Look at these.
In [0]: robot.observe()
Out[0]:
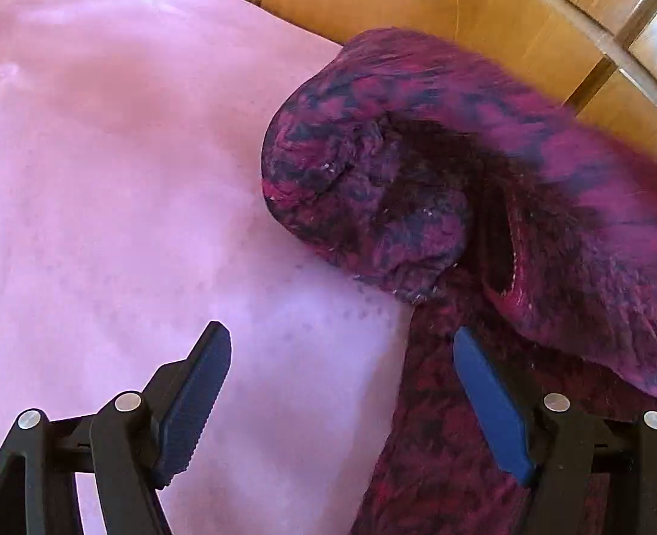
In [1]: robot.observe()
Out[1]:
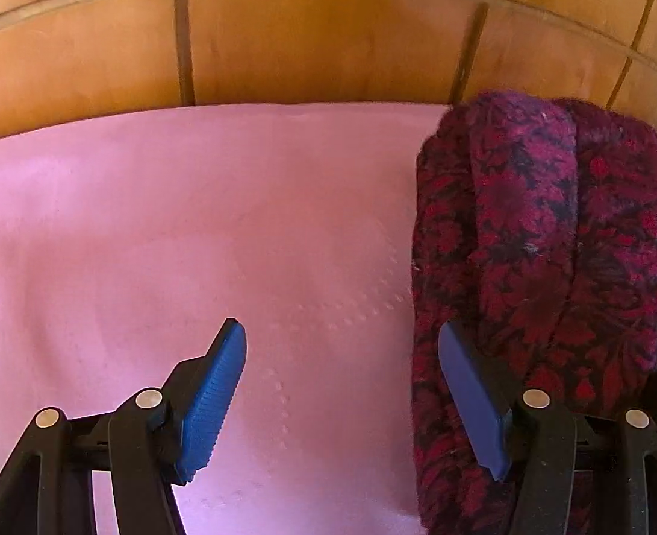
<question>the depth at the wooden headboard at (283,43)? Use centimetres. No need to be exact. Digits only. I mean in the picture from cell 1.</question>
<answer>41</answer>
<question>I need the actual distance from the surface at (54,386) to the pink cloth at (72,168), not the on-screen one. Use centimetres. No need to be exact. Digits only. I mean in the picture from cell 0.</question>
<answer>11</answer>
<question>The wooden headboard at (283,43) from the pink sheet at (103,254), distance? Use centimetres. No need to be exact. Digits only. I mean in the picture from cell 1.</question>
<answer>35</answer>
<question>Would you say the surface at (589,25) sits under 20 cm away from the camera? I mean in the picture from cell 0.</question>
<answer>no</answer>
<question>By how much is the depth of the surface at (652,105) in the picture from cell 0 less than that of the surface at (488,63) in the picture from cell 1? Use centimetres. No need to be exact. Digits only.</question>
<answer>19</answer>
